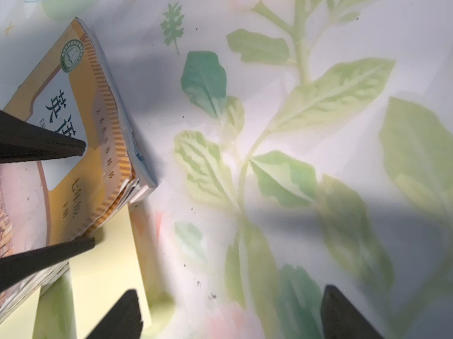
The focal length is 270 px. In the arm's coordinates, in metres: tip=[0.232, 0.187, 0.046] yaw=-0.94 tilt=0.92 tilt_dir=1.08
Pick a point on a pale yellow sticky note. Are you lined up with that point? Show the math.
Pale yellow sticky note: at (105, 271)
Going straight down, the gripper lands at: (264, 285)
Error right in the picture ≈ -0.099 m
Error up in the picture ≈ 0.000 m
Picture right, in the arm's axes = (cos(yaw), sin(yaw)) = (cos(-0.94), sin(-0.94)) = (0.590, -0.808)
Picture up, in the arm's axes = (-sin(yaw), cos(yaw)) = (0.808, 0.590)
Move = error right * picture right + error up * picture up = -0.099 * (0.590, -0.808) + 0.000 * (0.808, 0.590) = (-0.058, 0.080) m
New position = tip + move = (0.232, 0.187) + (-0.058, 0.080) = (0.174, 0.267) m
Distance to move = sqrt((-0.058)^2 + 0.080^2) = 0.099 m
Lined up (within 0.02 m)? 0.099 >= 0.02, so no
